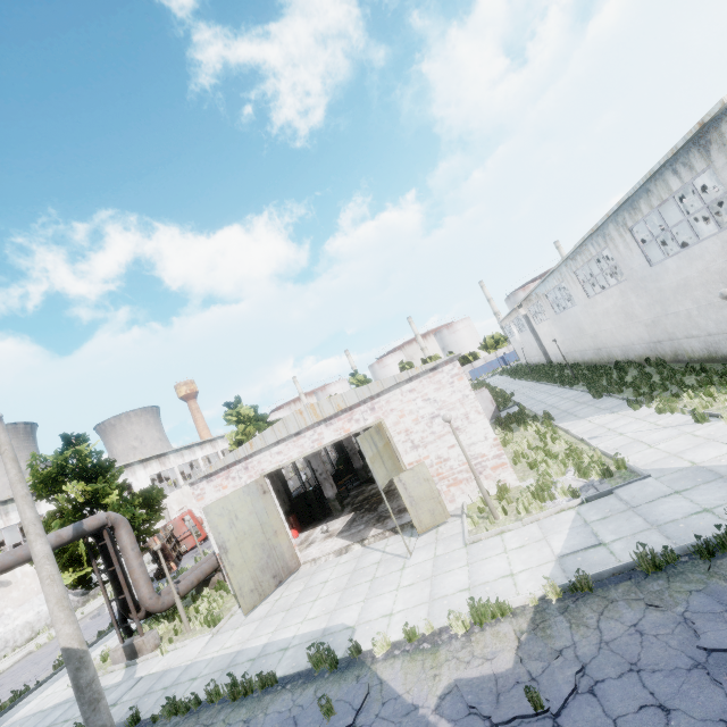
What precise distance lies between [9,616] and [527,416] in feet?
120

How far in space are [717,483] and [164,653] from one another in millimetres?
16925

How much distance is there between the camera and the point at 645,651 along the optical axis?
5.03 meters

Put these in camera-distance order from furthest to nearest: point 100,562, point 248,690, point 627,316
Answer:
1. point 627,316
2. point 100,562
3. point 248,690

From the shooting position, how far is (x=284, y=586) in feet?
44.2

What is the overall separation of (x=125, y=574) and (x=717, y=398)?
22.5 m

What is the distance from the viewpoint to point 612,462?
1102 cm

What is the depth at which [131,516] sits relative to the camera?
1614cm

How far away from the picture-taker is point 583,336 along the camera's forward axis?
2867 cm

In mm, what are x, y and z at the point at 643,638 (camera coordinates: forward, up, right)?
(5219, -3955, 4020)

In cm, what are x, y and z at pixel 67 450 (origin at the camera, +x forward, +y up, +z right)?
(1543, -369, -1256)

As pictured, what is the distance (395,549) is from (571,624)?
6854 millimetres

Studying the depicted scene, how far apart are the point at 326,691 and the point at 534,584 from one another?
4.63 metres

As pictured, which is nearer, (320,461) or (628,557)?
(628,557)

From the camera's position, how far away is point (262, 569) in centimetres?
1334

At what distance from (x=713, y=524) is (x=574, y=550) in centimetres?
247

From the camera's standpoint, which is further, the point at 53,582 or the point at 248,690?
the point at 53,582

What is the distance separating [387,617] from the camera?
8.60 meters

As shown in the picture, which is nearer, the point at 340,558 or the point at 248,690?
the point at 248,690

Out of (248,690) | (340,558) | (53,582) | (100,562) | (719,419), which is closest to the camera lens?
(248,690)

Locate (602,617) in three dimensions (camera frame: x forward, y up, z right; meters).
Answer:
(5.88, -4.11, 3.87)

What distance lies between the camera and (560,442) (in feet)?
46.6

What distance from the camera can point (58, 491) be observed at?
15.6 m
